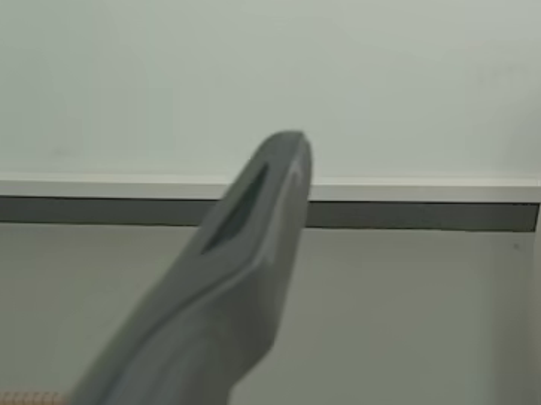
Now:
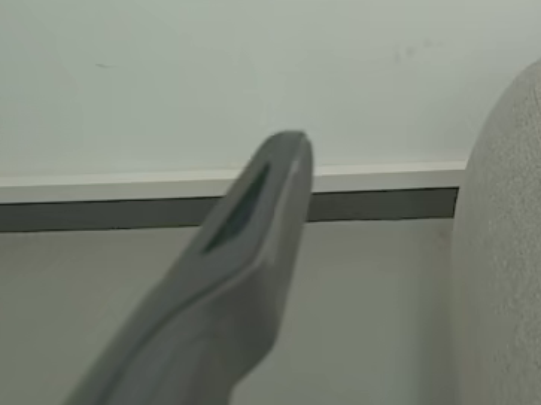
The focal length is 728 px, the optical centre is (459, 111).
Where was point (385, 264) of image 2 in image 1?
[464, 268]
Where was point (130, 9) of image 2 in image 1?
[255, 30]
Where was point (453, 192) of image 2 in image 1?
[536, 207]
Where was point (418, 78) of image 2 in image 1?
[502, 99]
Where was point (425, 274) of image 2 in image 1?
[501, 279]
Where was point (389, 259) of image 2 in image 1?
[469, 265]
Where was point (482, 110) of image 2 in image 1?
out of view
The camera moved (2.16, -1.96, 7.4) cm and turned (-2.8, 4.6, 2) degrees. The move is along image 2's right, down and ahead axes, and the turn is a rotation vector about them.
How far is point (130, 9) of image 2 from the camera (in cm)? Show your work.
Same point in image 1: (255, 30)
Lens distortion: small
With the camera's turn undone = (255, 30) rotated by (2.8, -4.6, -2) degrees = (185, 0)
Shift in x = 185 − 130 = 55 px
Pixels from centre = 185 − 459 = -274 px
Depth = (focal length × move right − pixels from centre × move ahead) ÷ shift = (728 × 2.16 − (-274) × 7.4) ÷ 55 = (1572.48 − (-2027.6)) ÷ 55 = 3600.08 ÷ 55 = 65.5 cm
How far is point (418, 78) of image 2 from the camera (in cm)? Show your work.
Same point in image 1: (502, 99)
Lens distortion: small
With the camera's turn undone = (502, 99) rotated by (2.8, -4.6, -2) degrees = (442, 63)
Shift in x = 442 − 418 = 24 px
Pixels from centre = 442 − 459 = -17 px
Depth = (focal length × move right − pixels from centre × move ahead) ÷ shift = (728 × 2.16 − (-17) × 7.4) ÷ 24 = (1572.48 − (-125.8)) ÷ 24 = 1698.28 ÷ 24 = 70.8 cm
